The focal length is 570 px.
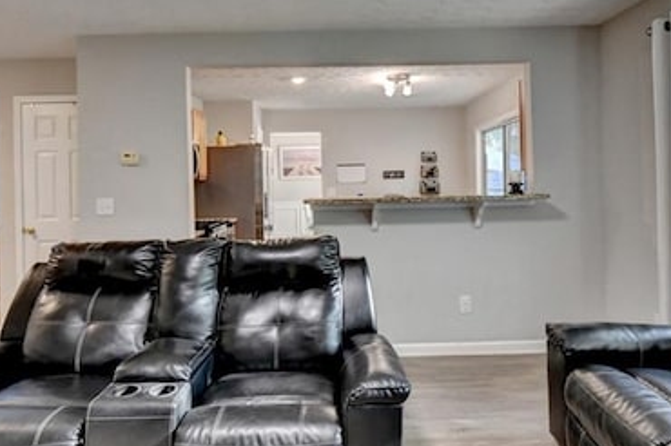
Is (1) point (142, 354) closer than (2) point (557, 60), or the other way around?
(1) point (142, 354)

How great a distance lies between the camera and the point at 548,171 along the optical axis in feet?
14.7

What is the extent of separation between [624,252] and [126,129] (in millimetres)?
3835

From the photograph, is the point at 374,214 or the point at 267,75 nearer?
the point at 374,214

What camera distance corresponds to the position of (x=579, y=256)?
454 centimetres

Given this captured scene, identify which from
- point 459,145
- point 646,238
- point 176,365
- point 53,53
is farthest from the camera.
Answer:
point 459,145

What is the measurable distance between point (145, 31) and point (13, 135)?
1.86 metres

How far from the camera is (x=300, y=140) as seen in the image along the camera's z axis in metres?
8.71

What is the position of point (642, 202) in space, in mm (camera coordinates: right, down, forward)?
(2091, -155, 3941)

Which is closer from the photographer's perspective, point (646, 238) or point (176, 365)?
point (176, 365)

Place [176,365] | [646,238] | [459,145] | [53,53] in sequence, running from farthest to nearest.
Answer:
[459,145] > [53,53] > [646,238] > [176,365]

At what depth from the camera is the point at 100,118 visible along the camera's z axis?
4.30 metres

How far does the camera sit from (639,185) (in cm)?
398

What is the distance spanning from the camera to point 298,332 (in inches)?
105

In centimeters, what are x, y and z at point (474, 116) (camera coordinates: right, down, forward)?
(201, -157, 824)

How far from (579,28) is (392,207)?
201 cm

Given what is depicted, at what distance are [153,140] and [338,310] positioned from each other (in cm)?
239

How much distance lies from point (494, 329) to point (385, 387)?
275 cm

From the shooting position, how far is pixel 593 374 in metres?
2.47

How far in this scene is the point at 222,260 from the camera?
2.79 m

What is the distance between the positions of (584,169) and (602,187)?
19 cm

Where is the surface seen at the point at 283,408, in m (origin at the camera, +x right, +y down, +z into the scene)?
(-0.19, 0.68, 2.15)

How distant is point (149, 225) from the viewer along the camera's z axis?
4358mm
